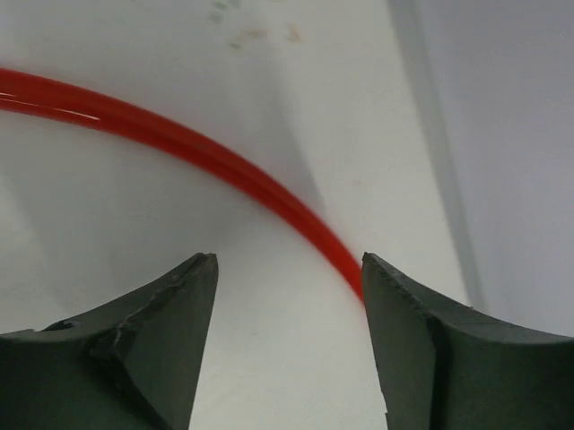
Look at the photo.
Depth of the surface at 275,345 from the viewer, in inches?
7.4

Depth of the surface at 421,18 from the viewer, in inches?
7.4

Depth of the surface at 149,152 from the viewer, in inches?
5.4

